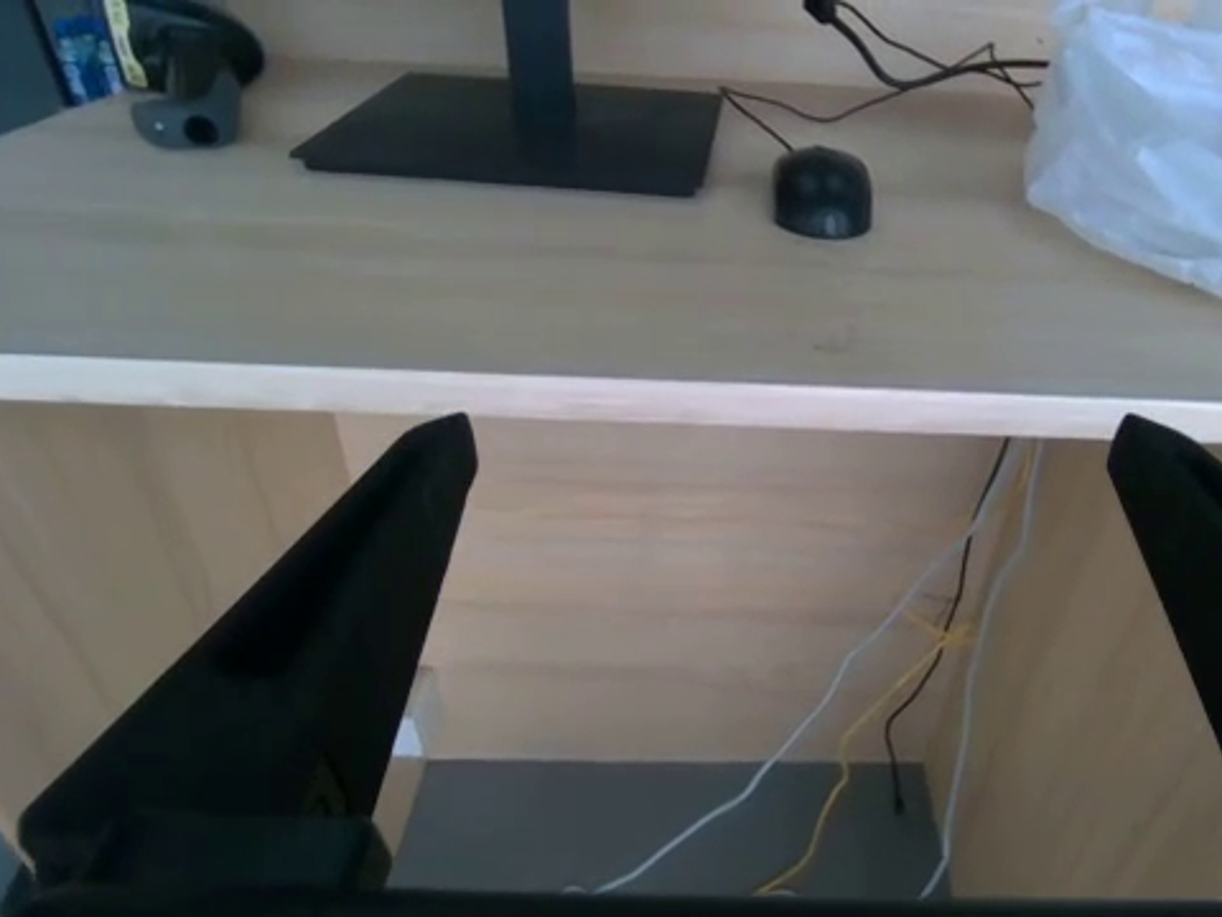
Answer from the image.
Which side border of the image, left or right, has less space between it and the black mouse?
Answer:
right
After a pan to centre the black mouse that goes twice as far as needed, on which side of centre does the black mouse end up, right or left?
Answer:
left
